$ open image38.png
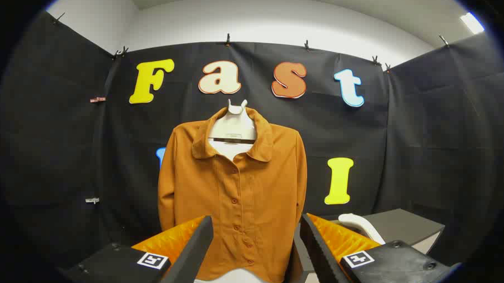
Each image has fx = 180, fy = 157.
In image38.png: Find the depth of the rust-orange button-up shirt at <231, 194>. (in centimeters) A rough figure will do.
47 centimeters

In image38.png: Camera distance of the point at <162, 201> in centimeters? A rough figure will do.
45 centimeters

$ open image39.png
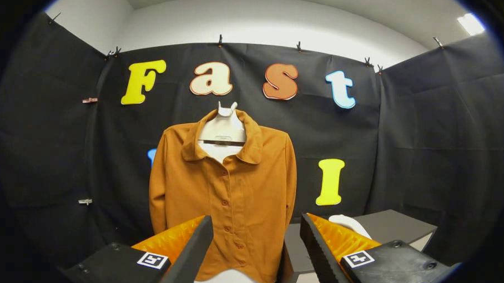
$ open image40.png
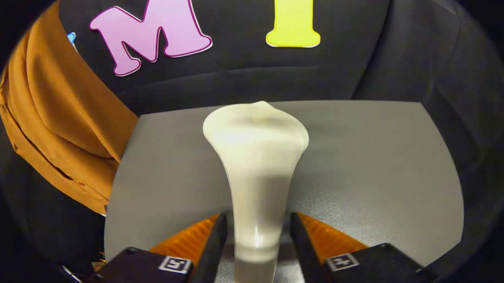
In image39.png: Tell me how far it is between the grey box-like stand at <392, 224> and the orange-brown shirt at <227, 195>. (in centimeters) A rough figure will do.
59 centimeters

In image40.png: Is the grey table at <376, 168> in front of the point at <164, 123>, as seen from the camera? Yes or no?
Yes

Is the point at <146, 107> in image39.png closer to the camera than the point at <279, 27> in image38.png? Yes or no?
Yes

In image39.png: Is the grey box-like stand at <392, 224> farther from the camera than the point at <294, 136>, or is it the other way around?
The point at <294, 136>

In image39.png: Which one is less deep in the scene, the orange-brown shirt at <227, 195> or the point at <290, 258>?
The point at <290, 258>

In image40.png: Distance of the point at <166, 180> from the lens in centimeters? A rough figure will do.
19 centimeters

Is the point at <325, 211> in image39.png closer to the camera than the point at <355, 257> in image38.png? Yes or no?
No

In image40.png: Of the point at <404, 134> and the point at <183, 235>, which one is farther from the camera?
The point at <404, 134>

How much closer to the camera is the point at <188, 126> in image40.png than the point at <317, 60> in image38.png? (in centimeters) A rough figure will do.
70 centimeters

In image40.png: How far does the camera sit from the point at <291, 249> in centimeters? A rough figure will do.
14 centimeters

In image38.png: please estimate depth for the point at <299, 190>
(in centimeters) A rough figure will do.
47 centimeters

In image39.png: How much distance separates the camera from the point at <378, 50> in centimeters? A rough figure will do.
105 centimeters

